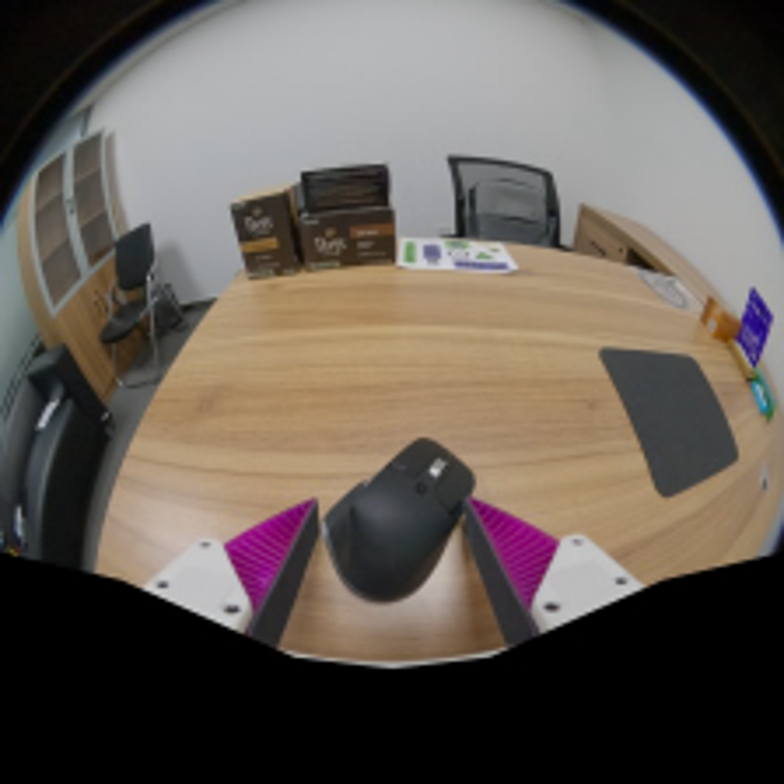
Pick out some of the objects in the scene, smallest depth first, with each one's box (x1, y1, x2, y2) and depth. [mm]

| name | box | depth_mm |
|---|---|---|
| brown cardboard box | [231, 186, 301, 276] | 387 |
| brown cardboard box | [298, 206, 396, 270] | 427 |
| white printed paper sheet | [396, 238, 518, 273] | 494 |
| black chair | [448, 154, 564, 248] | 787 |

